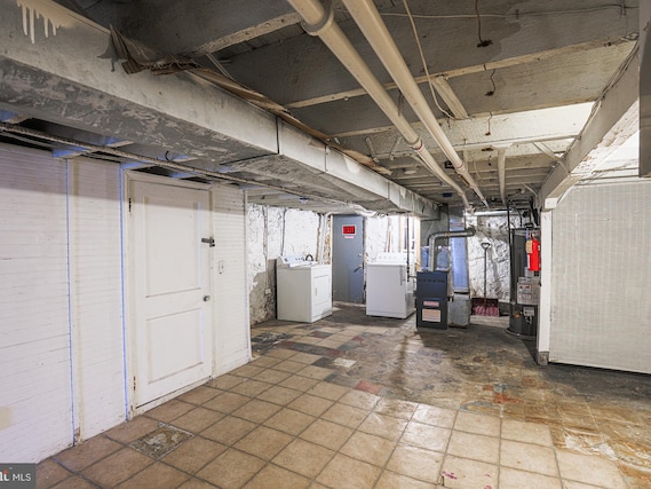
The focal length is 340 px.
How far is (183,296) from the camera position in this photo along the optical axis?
9.77 ft

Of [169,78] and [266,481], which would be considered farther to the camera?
[266,481]

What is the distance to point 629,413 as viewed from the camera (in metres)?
2.56

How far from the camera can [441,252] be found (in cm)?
575

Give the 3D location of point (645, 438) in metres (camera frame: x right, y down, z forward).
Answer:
(2.10, 1.27, 2.24)

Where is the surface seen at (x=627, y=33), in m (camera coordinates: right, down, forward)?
(0.94, -0.65, 1.06)

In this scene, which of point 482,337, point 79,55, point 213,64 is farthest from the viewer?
point 482,337

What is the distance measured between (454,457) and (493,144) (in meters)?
1.94

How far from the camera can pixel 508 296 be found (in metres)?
6.15

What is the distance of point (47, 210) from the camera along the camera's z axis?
82.2 inches

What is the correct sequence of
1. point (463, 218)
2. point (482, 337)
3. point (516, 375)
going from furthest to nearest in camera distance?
point (463, 218)
point (482, 337)
point (516, 375)

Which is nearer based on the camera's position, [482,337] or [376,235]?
[482,337]

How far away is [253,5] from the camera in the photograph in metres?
0.96

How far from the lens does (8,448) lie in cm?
189

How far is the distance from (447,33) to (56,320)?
2623mm

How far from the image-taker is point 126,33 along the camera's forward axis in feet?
3.90

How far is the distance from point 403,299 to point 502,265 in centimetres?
214

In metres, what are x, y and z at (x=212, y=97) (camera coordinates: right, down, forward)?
(-0.47, -0.61, 1.40)

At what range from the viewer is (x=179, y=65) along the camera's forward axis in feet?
3.49

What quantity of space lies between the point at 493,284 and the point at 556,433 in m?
4.29

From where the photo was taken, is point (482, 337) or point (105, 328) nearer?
point (105, 328)

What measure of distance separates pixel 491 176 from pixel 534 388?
2156mm

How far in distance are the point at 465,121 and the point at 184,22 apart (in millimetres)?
1703
